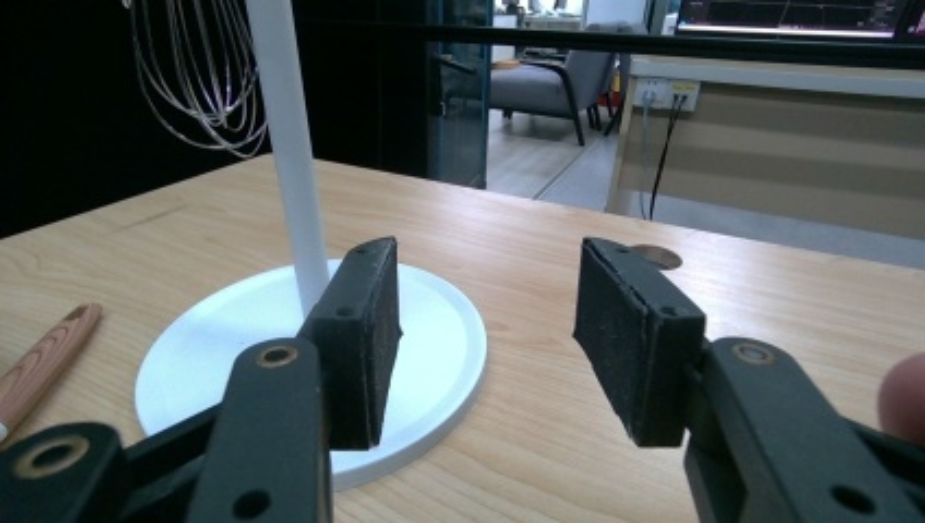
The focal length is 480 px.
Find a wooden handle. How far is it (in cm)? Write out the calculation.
Position in the image: (35, 369)
Endpoints: (29, 354), (55, 377)
Span in pixels = sqrt((55 - 29)**2 + (377 - 354)**2) = 35 px
Physical span ~ 2.0 cm
Distance from the camera = focal length * physical span / span in pixels = 480 * 2.0 / 35 = 27.4 cm
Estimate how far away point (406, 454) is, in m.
0.233
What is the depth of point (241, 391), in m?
0.062
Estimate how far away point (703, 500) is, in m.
0.067
